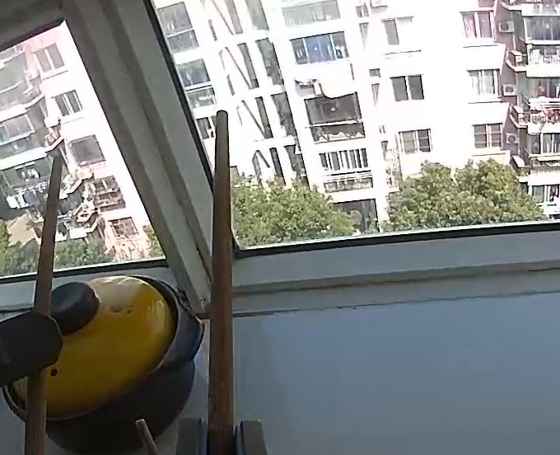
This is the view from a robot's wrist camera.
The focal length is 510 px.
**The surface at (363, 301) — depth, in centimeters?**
I'd say 46.9 cm.

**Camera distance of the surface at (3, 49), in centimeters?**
Looks like 41.4 cm.

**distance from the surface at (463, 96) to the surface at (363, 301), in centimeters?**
Close to 20.9 cm.

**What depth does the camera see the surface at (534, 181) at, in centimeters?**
Somewhere near 44.3 cm.

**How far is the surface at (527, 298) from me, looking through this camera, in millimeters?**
424 mm from the camera.

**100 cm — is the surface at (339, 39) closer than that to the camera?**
yep

